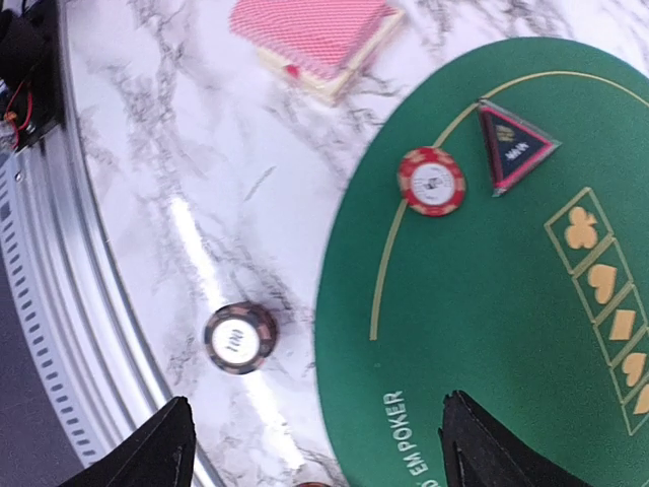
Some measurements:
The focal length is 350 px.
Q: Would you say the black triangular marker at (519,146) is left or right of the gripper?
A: From what I can see, right.
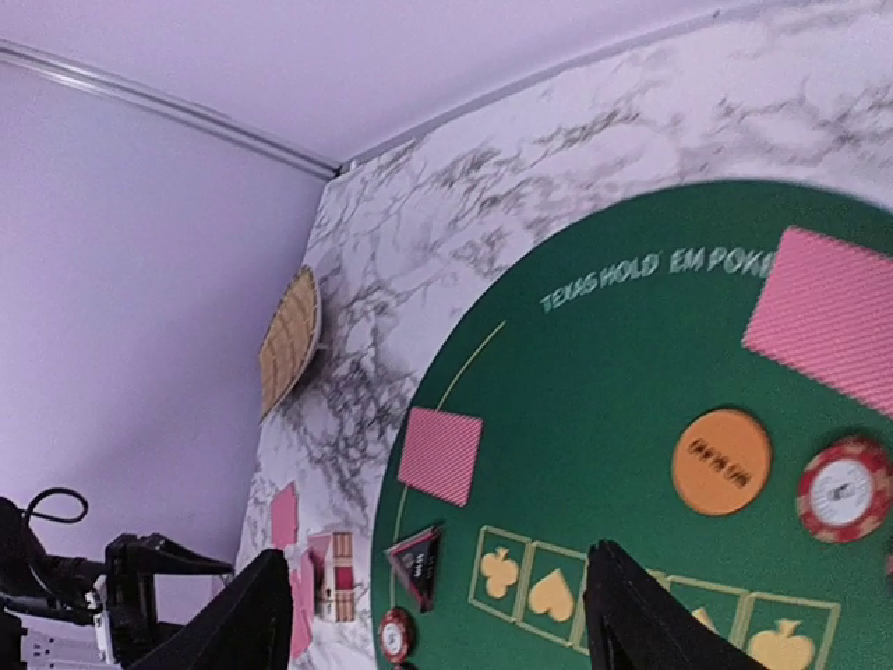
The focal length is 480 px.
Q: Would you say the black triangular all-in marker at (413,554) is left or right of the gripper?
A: From what I can see, left.
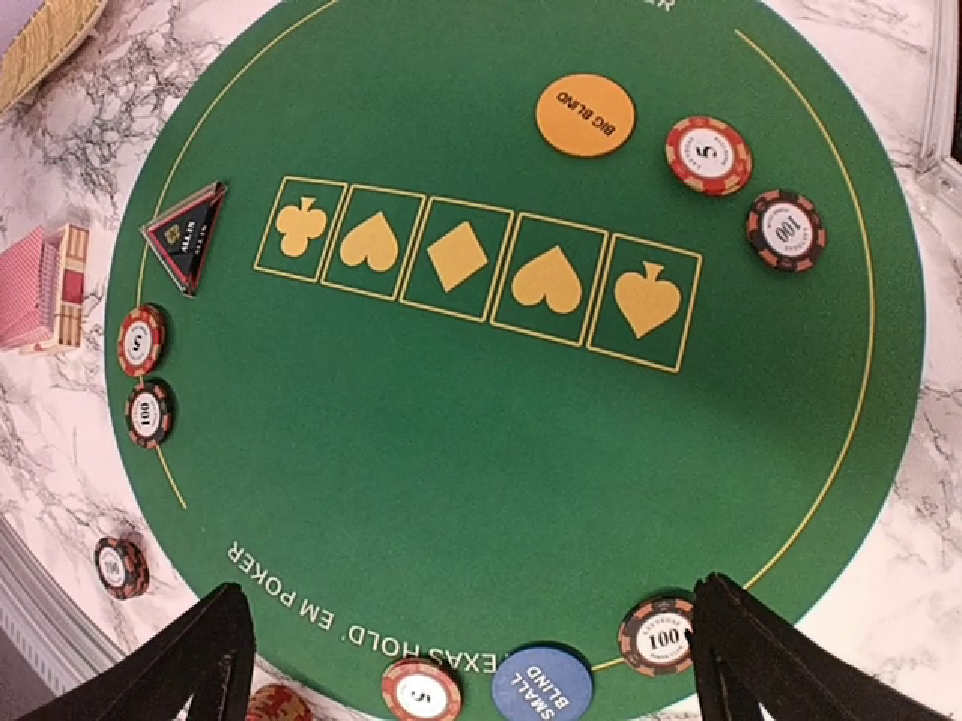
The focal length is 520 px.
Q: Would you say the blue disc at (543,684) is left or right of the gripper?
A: From what I can see, right.
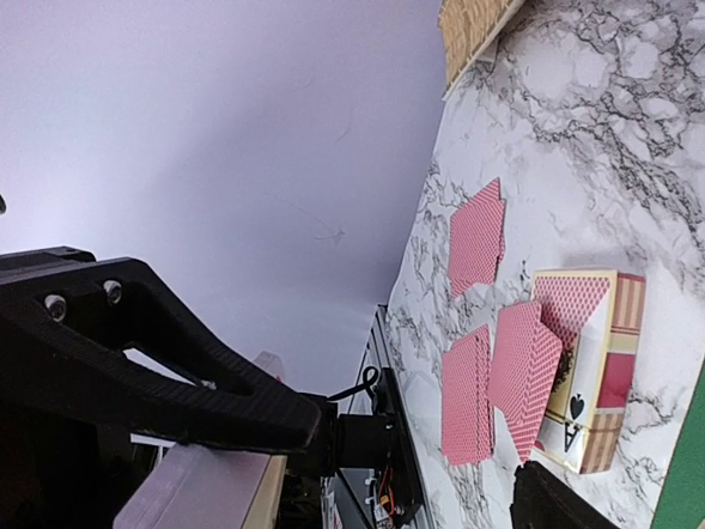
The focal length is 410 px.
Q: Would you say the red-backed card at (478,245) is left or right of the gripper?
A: From what I can see, right.
